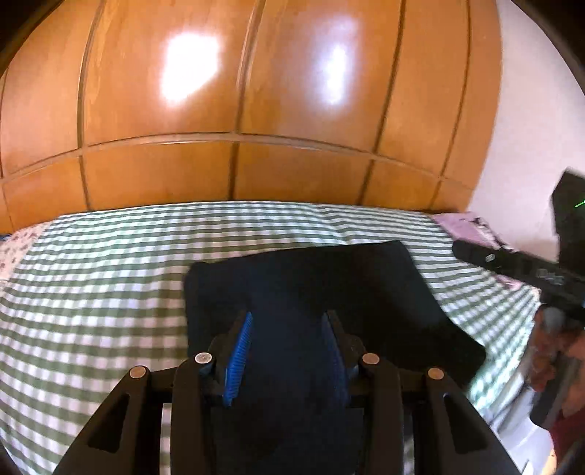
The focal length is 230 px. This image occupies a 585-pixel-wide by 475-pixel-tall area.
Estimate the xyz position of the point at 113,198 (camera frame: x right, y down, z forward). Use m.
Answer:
(-0.427, -0.135, 0.420)

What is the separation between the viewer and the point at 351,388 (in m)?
0.066

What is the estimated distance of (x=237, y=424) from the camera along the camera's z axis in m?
0.140

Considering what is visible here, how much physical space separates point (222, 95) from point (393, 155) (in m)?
0.516

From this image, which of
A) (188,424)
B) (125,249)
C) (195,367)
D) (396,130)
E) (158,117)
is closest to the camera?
(188,424)

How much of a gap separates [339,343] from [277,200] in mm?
521

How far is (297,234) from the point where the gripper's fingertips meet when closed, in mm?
290

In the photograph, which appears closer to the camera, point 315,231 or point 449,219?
point 315,231

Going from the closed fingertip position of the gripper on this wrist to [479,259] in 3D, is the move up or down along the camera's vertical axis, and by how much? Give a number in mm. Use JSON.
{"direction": "up", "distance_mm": 30}

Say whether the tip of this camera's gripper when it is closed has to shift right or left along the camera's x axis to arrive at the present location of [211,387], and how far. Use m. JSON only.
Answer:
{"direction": "left", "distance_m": 0.026}

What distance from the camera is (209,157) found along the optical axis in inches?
17.88

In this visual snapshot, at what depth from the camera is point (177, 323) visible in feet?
0.748

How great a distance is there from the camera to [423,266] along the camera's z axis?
404mm

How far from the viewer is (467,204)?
87.9cm

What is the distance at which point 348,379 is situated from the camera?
69mm

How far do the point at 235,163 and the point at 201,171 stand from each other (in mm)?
82

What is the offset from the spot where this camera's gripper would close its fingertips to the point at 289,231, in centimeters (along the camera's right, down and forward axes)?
(0.4, -7.6, 28.3)

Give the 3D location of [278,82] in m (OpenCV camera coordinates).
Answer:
(-0.020, -0.379, 0.391)

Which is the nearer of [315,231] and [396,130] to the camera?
[315,231]

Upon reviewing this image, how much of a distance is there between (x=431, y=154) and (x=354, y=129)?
1.180ft

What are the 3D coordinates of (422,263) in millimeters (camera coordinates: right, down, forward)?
(285, 21, 411)

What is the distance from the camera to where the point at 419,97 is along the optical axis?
1.569 feet

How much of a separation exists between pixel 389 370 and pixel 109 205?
620mm

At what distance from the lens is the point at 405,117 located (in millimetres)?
516

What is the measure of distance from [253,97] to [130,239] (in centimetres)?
38.3

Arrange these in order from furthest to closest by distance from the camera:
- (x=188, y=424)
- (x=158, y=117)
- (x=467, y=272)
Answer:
(x=467, y=272)
(x=158, y=117)
(x=188, y=424)
